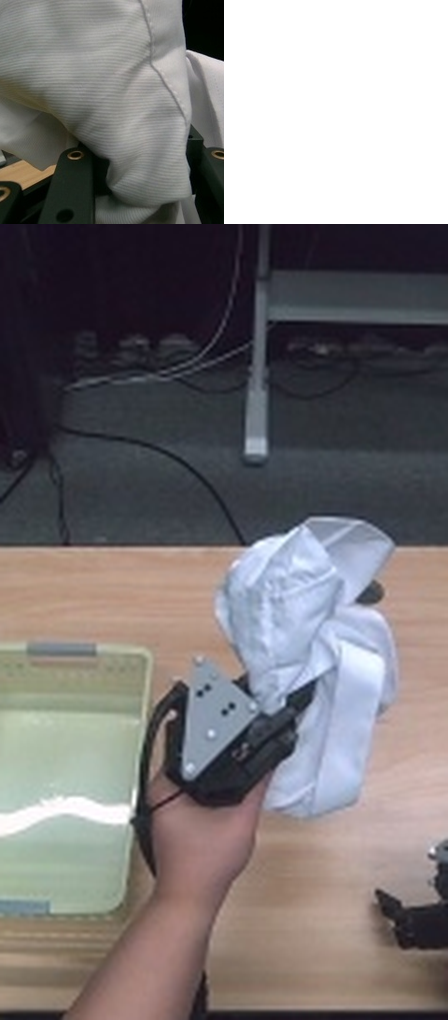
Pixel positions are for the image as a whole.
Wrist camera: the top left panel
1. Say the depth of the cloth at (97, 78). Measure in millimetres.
About 68 mm.
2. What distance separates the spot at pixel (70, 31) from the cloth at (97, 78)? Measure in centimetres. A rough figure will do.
About 2 cm.
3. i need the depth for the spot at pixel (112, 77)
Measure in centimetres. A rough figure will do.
About 7 cm.
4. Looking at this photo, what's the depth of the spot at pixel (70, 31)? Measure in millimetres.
About 70 mm.
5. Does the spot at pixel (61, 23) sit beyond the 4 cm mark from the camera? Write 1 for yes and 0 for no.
1
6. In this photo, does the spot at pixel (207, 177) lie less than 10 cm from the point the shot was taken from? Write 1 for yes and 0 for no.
1
